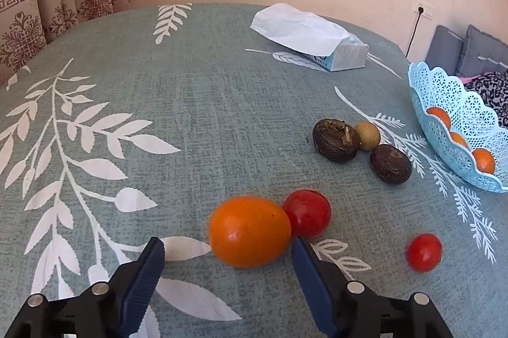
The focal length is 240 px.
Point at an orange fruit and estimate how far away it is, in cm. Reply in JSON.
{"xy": [248, 227], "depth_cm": 10.8}
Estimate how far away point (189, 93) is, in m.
0.22
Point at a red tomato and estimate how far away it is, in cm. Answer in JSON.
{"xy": [307, 208], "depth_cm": 12.6}
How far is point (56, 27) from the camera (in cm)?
36.4
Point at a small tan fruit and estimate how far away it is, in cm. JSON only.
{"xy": [368, 132], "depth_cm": 17.4}
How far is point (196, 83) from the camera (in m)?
0.23
